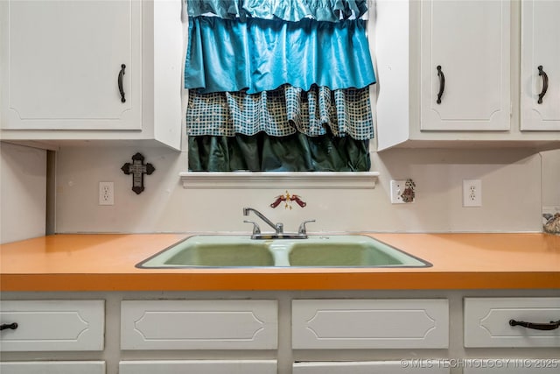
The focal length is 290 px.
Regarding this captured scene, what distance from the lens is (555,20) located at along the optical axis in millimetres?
1143

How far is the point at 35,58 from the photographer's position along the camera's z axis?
109 cm

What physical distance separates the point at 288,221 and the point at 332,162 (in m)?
0.37

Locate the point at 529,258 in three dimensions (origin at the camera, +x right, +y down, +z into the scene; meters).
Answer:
(0.79, 0.23, 0.93)

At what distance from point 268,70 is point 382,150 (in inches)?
26.7

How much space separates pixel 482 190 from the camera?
4.81ft

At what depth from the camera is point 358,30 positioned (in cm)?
147

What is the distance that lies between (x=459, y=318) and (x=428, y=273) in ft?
0.54

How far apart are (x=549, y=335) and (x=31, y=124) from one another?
1.82 meters

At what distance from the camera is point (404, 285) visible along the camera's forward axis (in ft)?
2.58

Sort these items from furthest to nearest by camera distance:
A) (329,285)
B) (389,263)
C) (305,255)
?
1. (305,255)
2. (389,263)
3. (329,285)

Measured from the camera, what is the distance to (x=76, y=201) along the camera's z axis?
4.67 feet

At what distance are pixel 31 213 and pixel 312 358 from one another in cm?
132

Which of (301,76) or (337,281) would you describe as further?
(301,76)

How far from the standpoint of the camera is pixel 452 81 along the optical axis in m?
1.14

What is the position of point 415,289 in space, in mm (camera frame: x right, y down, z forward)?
(367, 278, 796)

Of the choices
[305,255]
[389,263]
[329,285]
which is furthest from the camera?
[305,255]

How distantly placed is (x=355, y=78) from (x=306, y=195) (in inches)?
24.7

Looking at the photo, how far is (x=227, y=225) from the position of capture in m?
1.44

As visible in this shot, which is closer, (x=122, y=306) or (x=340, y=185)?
(x=122, y=306)

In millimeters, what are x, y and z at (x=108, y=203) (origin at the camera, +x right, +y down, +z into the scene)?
(-831, 81, 1425)

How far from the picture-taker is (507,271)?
2.60 ft

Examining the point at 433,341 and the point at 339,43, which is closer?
the point at 433,341
